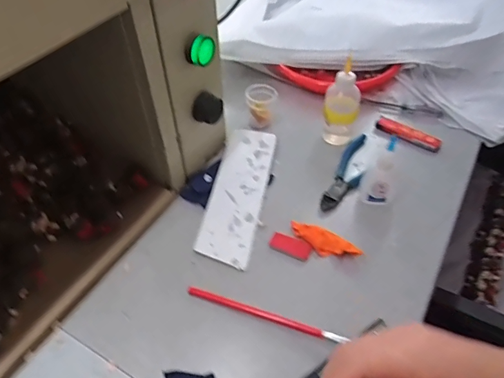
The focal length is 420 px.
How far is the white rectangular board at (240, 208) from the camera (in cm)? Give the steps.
Edges: (259, 131), (218, 261)
Actual span ≈ 14.8 cm
Span in the image = √((259 - 218)² + (261 - 131)²) = 136 px
Distance from the camera = focal length × actual span / span in the image = 420 × 14.8 / 136 = 45.7 cm
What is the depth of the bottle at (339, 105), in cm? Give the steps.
Edges: (349, 54), (339, 145)
Actual span ≈ 10.6 cm
Span in the image = √((349 - 339)² + (145 - 54)²) = 92 px
Distance from the camera = focal length × actual span / span in the image = 420 × 10.6 / 92 = 48.4 cm
